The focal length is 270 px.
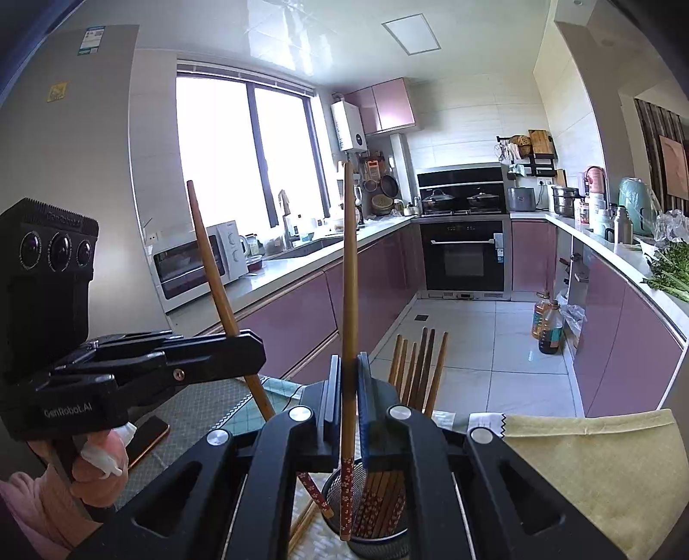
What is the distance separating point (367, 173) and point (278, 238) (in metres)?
1.52

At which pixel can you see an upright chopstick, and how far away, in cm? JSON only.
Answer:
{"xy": [350, 276], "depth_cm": 13.4}

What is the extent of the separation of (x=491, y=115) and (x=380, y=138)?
1.26 m

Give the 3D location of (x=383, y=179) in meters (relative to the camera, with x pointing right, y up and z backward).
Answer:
(0.406, 1.282, -2.649)

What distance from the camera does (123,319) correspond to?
42.3 cm

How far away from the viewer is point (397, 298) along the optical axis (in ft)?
6.83

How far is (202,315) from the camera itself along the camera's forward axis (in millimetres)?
715

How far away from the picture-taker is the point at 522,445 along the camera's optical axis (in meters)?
0.24

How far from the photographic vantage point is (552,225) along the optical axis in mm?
1534

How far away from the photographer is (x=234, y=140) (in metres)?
1.46

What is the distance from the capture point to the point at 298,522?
0.22 meters

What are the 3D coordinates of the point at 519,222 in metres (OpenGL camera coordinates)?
(1.426, 0.624, -1.776)

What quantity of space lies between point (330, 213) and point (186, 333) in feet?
6.58

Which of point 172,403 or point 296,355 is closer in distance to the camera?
point 172,403

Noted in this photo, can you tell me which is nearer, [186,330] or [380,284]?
[186,330]

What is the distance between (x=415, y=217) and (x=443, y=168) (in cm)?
66.2

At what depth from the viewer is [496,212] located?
1.89 metres
